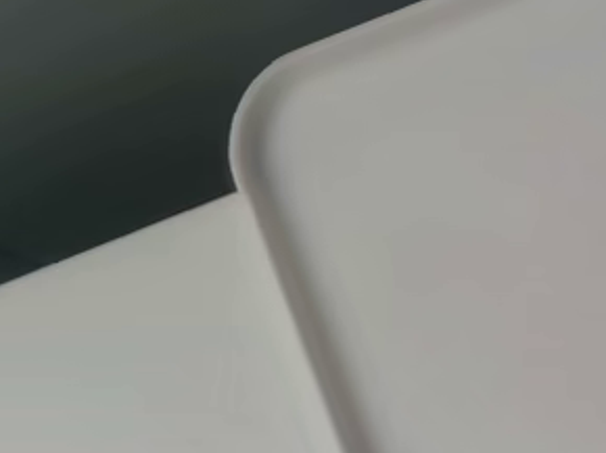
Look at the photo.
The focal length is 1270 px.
### Estimate the distance that separates the spot at pixel (456,195) and the tray seen at (287,193).
It's about 0.055m.

### Find the depth of the spot at pixel (456,195).
About 0.413m.

### Give me the depth of the spot at pixel (243,228).
Roughly 0.420m.

### how far is it the spot at pixel (404,224) to the spot at pixel (314,142)
It's about 0.041m.

